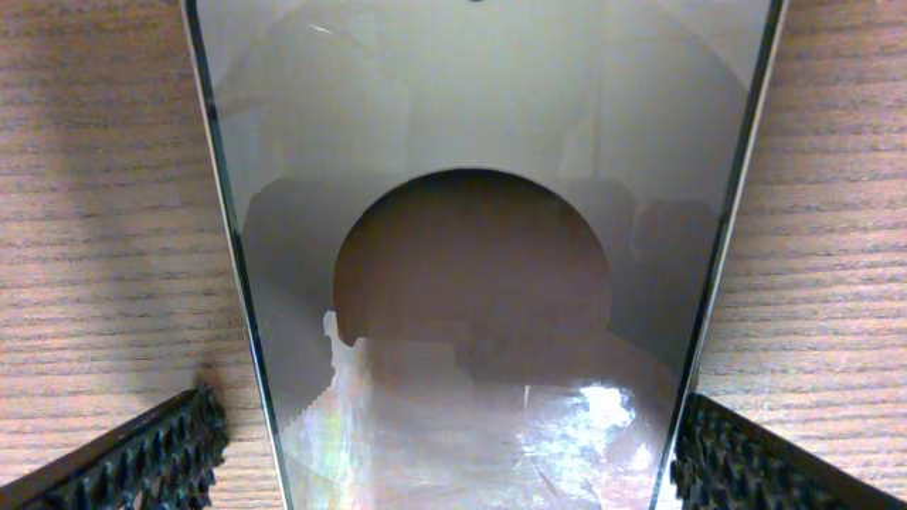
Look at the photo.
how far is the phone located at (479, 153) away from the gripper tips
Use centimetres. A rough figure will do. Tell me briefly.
The separation between the fingertips and the phone located at (479, 153) measures 6 centimetres.
